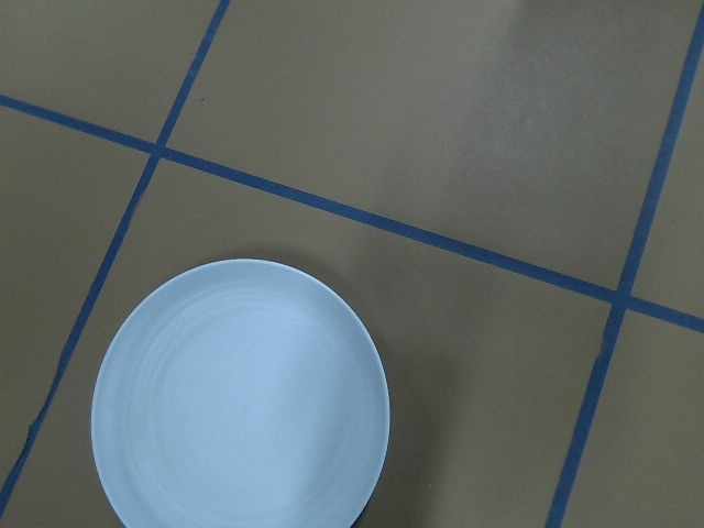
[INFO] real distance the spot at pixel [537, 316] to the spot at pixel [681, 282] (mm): 106
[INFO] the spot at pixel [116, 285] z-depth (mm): 438
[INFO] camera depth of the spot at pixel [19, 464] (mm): 420
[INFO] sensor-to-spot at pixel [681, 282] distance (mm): 373
